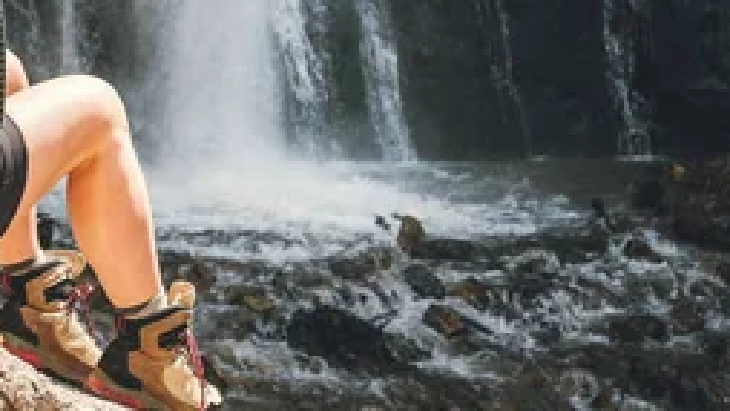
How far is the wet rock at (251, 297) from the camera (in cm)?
982.8
